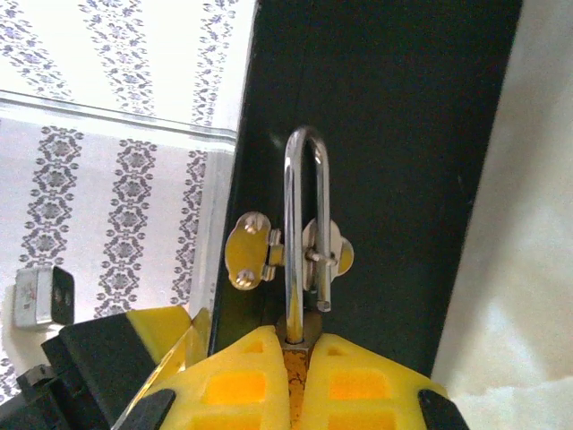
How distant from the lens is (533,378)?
96mm

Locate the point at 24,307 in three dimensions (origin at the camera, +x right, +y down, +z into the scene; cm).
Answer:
(-17.4, 5.9, 23.1)

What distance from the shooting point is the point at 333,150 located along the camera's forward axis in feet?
0.395

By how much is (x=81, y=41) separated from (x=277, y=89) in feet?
1.547

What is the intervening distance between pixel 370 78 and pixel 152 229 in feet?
2.141

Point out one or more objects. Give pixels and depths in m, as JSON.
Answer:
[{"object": "starry-night box", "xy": [394, 134], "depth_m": 0.124}, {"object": "small padlock", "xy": [292, 207], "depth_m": 0.098}]

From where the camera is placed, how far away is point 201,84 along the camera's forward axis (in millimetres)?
540

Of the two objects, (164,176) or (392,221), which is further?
(164,176)

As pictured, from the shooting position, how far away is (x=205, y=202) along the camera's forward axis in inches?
28.80

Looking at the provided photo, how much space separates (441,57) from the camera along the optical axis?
121mm

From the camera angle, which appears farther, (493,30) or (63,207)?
(63,207)

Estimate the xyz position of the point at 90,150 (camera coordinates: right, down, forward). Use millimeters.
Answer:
(-377, -132, 674)

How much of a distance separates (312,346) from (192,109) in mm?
621

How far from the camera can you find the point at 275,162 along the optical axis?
0.113 meters

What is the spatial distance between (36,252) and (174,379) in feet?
2.341

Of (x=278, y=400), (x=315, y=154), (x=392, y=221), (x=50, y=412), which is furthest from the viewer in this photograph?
(x=50, y=412)

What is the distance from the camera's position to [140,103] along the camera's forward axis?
2.036 ft

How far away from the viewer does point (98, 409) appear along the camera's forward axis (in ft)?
0.608
